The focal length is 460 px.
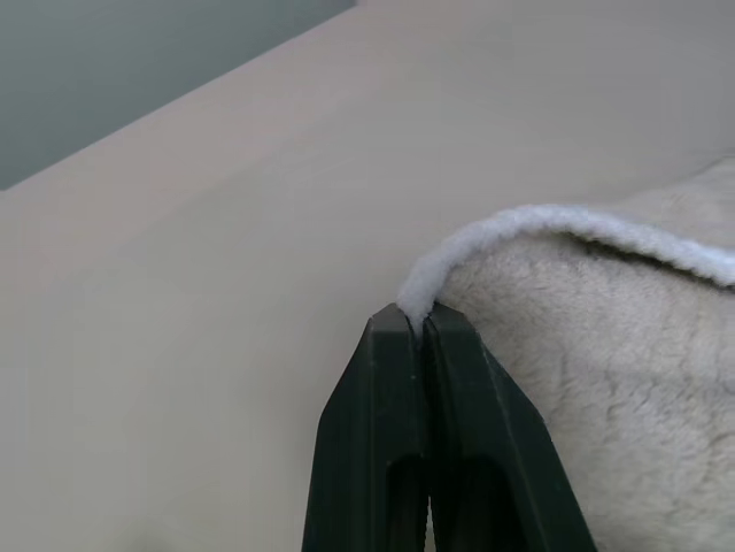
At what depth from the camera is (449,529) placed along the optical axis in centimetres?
6.4

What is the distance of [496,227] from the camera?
8.5 cm

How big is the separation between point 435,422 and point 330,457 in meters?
0.017

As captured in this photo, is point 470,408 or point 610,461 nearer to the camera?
point 470,408

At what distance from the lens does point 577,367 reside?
9.0 centimetres

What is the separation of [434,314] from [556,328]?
27 millimetres

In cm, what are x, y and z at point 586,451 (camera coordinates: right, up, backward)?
(4.1, -3.2, -8.4)

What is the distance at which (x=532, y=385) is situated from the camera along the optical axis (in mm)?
89

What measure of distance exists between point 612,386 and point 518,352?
0.75 inches

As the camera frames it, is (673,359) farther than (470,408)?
Yes

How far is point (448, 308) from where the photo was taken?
3.37 inches

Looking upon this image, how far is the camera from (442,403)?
0.065m

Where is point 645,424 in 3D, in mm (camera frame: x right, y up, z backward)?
(53, -28, -85)

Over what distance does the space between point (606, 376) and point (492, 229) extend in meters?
0.038

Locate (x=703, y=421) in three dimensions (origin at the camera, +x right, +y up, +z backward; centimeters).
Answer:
(6.4, -2.7, -8.5)

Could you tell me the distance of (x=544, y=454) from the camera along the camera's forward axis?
0.061m

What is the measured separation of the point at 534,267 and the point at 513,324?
0.012m

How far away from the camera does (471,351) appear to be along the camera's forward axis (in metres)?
0.072

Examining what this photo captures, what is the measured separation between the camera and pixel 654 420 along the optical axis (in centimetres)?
8.5

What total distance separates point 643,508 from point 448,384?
1.90 inches
